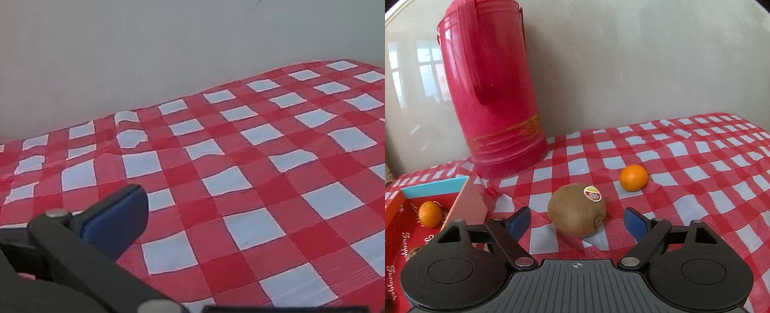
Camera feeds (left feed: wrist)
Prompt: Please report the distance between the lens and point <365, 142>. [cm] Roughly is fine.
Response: Roughly 34 centimeters from the viewpoint.

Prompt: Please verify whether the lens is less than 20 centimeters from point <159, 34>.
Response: no

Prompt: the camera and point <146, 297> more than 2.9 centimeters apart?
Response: yes

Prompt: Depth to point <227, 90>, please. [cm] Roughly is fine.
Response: 52 centimeters, roughly.

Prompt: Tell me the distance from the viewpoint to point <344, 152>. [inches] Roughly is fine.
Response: Estimated at 13 inches.

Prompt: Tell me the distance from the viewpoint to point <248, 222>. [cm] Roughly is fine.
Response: Close to 28 centimeters.

